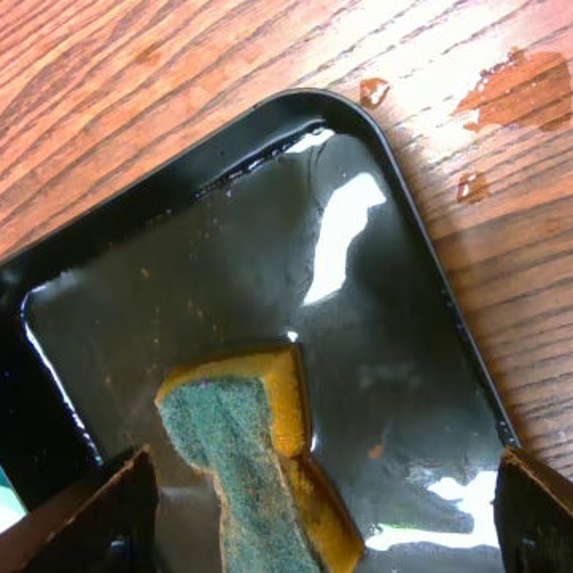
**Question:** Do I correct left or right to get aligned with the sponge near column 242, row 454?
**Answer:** Left, that's it.

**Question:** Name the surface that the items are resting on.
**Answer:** a wet wood-grain tabletop

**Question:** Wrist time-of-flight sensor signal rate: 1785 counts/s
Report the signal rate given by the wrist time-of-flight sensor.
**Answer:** The signal rate is 1785 counts/s.

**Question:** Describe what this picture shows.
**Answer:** A worn yellow sponge with a green scouring side lies in a wet black tray on a wooden surface, with dark gripper fingers at the bottom corners.

